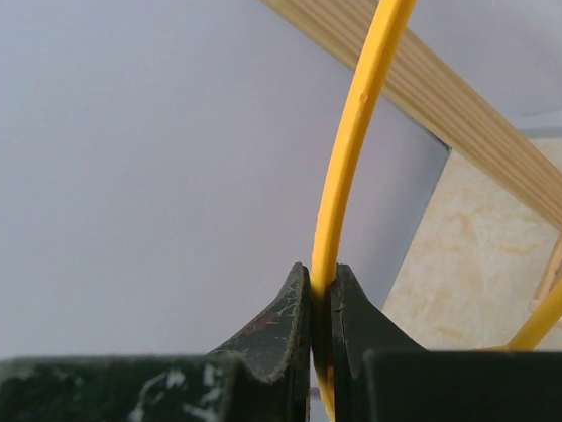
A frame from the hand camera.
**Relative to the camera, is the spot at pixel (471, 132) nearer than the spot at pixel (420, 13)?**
Yes

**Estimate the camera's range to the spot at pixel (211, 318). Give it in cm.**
64.9

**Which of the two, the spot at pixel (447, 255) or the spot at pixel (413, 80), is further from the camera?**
spot at pixel (447, 255)

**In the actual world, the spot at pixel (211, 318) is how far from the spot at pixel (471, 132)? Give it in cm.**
45.5

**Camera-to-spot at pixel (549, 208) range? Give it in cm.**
41.3

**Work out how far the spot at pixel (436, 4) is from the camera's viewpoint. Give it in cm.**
53.8

